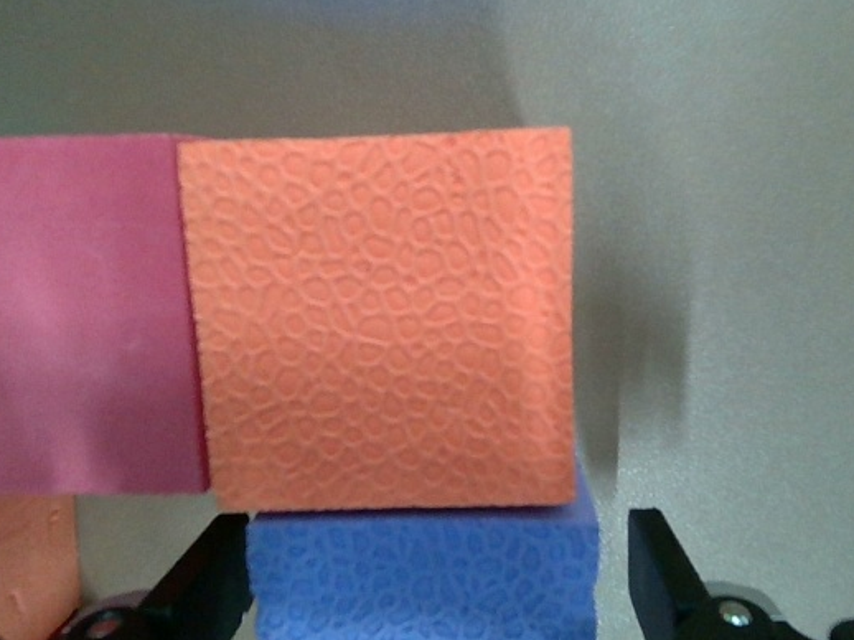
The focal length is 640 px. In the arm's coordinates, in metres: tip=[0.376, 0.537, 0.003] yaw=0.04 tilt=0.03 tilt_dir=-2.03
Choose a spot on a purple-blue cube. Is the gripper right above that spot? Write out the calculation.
Purple-blue cube: at (422, 592)
Spot straight below the gripper: (441, 518)
Offset right in the image ≈ 0.001 m
Offset up in the image ≈ 0.017 m (measured in the arm's xy plane; from this camera angle, the point appears below the landing spot)
Image right, in the arm's axes = (cos(yaw), sin(yaw)) = (cos(0.04), sin(0.04)) = (0.999, 0.040)
Image up, in the arm's axes = (-sin(yaw), cos(yaw)) = (-0.040, 0.999)
Move = offset right * image right + offset up * image up = 0.001 * (0.999, 0.040) + 0.017 * (-0.040, 0.999) = (0.000, 0.017) m
Goal = tip + move = (0.376, 0.537) + (0.000, 0.017) = (0.376, 0.554) m
Length of the move = sqrt(0.000^2 + 0.017^2) = 0.017 m
Lined up (within 0.02 m)? 0.017 < 0.02, so yes
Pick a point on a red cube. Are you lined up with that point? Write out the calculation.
Red cube: at (68, 314)
Spot straight below the gripper: (441, 518)
Offset right in the image ≈ -0.053 m
Offset up in the image ≈ 0.065 m
Image right, in the arm's axes = (cos(yaw), sin(yaw)) = (cos(0.04), sin(0.04)) = (0.999, 0.040)
Image up, in the arm's axes = (-sin(yaw), cos(yaw)) = (-0.040, 0.999)
Move = offset right * image right + offset up * image up = -0.053 * (0.999, 0.040) + 0.065 * (-0.040, 0.999) = (-0.056, 0.063) m
Goal = tip + move = (0.376, 0.537) + (-0.056, 0.063) = (0.320, 0.600) m
Length of the move = sqrt((-0.056)^2 + 0.063^2) = 0.084 m
Lined up (within 0.02 m)? 0.084 >= 0.02, so no
